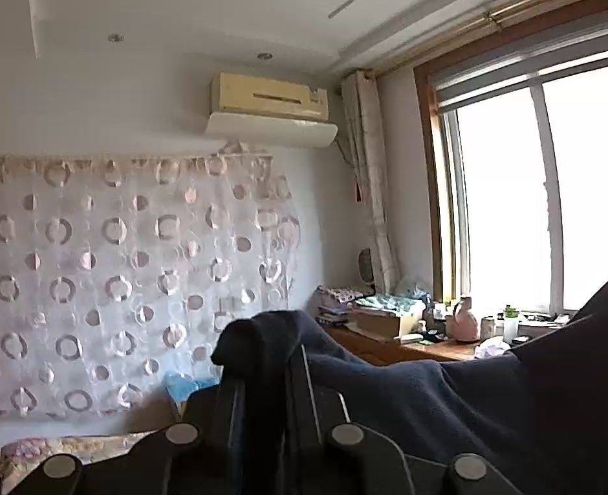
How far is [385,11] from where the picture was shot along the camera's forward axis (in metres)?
1.935

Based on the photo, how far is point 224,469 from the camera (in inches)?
2.66

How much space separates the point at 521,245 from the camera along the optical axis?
194.2cm

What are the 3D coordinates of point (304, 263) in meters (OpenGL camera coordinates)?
(0.002, -0.104, -2.635)

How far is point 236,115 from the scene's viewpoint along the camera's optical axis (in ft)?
7.127

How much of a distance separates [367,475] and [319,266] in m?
2.643

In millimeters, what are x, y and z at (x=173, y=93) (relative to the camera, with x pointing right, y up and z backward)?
(-766, 935, -2197)

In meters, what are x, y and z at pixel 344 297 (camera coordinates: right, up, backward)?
(0.254, -0.310, -2.479)

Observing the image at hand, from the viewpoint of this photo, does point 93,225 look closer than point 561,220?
No

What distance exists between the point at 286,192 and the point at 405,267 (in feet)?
2.950

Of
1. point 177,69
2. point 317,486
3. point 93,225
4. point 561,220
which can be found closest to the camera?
point 317,486

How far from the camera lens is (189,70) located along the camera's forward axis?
7.384 feet

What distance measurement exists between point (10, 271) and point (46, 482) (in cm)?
218.0

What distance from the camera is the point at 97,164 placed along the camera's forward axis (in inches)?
76.46

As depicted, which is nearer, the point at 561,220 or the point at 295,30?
the point at 561,220

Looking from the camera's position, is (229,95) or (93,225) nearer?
(93,225)

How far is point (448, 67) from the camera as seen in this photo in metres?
2.124

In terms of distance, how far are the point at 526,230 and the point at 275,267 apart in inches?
59.71

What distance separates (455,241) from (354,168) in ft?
2.735

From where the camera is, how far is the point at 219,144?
7.708 feet

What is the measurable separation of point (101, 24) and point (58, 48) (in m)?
0.348

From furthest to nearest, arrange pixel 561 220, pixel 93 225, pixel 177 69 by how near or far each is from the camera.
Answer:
pixel 177 69 > pixel 93 225 > pixel 561 220

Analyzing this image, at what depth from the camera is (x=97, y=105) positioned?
1954 mm
